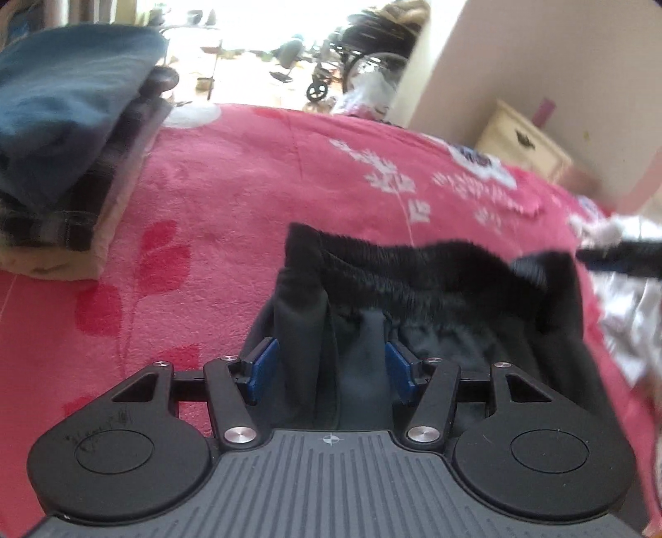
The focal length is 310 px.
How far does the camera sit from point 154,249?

About 21.5 centimeters.

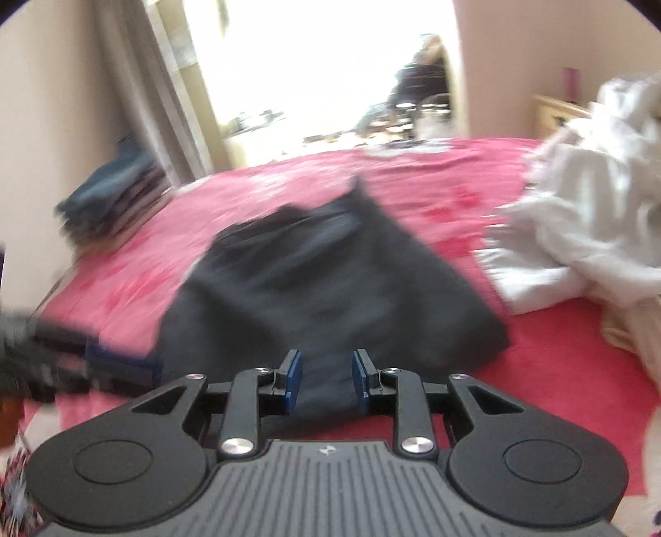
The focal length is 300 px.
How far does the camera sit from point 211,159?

About 170.1 centimeters.

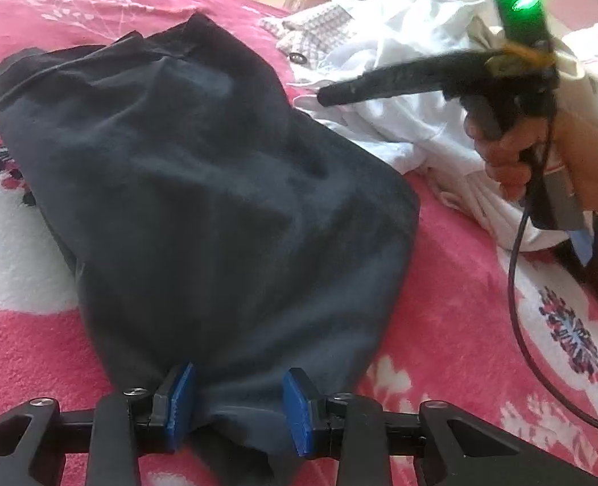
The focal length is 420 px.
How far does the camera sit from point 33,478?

About 5.4 centimeters.

